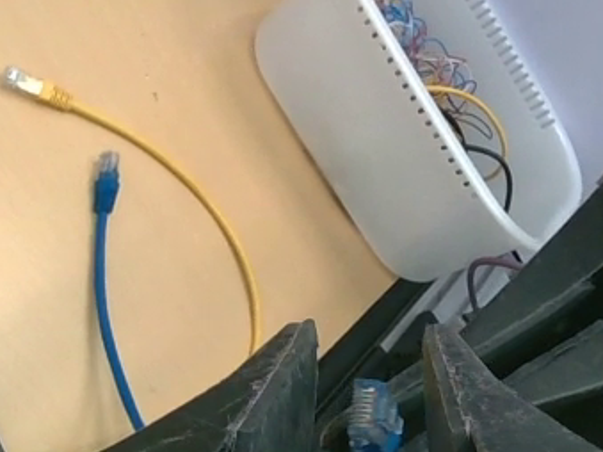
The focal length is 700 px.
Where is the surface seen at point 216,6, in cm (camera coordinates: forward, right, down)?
(66.1, -7.6, -20.0)

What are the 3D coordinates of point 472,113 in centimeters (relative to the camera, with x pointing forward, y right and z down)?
(74.5, 18.6, -12.3)

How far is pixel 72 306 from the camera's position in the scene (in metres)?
0.43

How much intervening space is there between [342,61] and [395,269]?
20.2 centimetres

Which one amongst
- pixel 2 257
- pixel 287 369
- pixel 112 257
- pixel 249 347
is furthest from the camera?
pixel 249 347

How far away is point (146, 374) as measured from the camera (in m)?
0.44

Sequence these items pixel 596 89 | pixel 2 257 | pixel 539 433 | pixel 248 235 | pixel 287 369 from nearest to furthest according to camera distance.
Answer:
pixel 539 433, pixel 287 369, pixel 2 257, pixel 248 235, pixel 596 89

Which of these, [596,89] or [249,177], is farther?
[596,89]

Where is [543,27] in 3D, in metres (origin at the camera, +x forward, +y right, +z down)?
(0.735, 0.262, -0.215)

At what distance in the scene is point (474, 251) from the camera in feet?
1.98

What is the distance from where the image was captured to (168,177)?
527 mm

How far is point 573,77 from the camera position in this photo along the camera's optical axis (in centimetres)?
73.8

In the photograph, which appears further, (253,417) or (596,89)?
(596,89)

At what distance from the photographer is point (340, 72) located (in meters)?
0.59

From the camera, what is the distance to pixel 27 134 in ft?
1.51

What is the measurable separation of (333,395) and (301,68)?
0.28m

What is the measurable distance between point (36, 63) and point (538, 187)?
507 mm

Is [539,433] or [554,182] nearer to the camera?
[539,433]

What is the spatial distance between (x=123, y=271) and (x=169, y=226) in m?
0.06

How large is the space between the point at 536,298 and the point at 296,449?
0.333 feet

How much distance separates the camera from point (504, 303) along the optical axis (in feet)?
0.63

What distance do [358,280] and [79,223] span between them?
0.860 ft

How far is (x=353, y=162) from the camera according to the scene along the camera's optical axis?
24.64 inches
